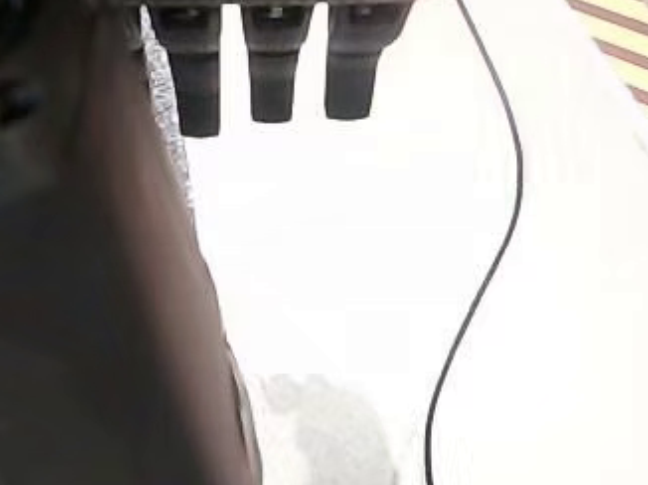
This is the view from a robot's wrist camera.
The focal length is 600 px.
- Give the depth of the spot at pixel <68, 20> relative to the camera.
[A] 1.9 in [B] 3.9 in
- [A]
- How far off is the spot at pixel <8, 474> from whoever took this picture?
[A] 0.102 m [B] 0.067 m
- [B]
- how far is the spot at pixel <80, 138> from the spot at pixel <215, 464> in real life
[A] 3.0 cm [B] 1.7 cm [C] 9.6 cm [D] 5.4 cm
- [D]
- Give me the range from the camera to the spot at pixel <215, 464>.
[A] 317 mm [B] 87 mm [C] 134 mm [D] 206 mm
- [B]
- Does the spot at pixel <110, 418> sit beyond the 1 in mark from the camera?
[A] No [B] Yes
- [B]
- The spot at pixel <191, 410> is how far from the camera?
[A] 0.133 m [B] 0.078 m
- [B]
